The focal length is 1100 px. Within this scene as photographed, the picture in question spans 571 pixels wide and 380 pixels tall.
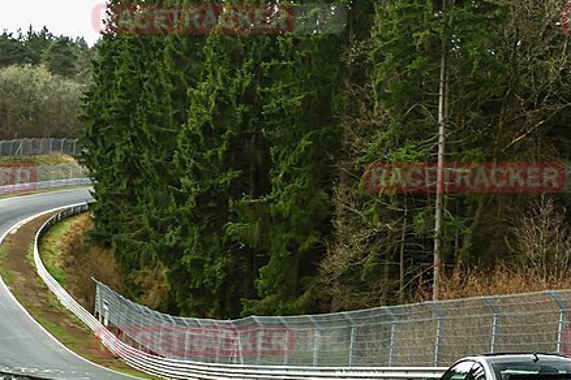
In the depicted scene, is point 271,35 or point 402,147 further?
point 271,35

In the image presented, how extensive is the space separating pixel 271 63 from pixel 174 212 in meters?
10.0

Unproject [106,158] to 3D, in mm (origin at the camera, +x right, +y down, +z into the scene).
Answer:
(-11932, -2133, 72857)

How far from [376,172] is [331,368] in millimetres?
7829

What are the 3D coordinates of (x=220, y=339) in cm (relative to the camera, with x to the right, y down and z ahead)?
(-251, 581, 4267)

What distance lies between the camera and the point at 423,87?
3835 centimetres

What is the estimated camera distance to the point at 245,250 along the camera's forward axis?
51.6m

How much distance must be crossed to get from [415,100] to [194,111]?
50.6 ft

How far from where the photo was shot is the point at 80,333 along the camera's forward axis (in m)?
59.6

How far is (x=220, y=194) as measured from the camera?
51666 millimetres

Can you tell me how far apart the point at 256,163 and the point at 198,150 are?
2779mm

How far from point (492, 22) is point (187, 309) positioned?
22976mm

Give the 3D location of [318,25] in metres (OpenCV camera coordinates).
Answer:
(1.37, -6.87, 46.20)

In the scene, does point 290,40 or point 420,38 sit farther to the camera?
point 290,40

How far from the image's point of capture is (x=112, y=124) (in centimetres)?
7125

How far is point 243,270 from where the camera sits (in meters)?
51.6

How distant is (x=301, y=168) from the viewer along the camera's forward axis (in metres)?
45.2

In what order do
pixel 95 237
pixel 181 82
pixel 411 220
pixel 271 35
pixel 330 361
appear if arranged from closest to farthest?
pixel 330 361 < pixel 411 220 < pixel 271 35 < pixel 181 82 < pixel 95 237

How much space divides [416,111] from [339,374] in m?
10.6

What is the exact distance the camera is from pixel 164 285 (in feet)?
191

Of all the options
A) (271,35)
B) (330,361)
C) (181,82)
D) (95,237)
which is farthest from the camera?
(95,237)

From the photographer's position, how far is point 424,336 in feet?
97.3
